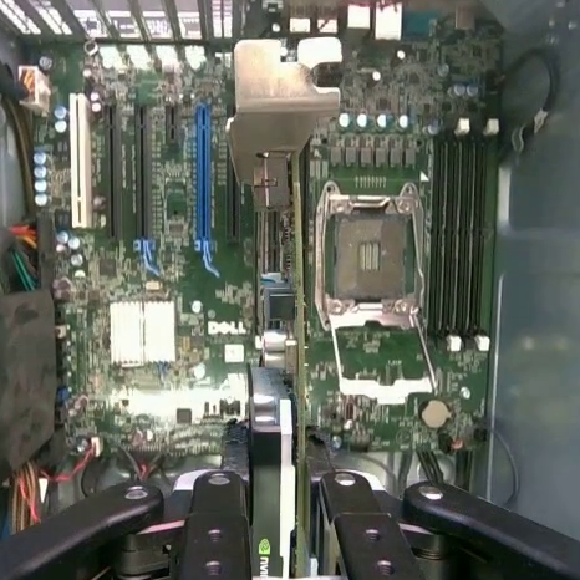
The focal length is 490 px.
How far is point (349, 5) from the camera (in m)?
0.305
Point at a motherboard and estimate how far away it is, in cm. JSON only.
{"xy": [173, 273], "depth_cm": 34.1}
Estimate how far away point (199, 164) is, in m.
0.333
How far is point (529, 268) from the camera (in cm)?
31.4
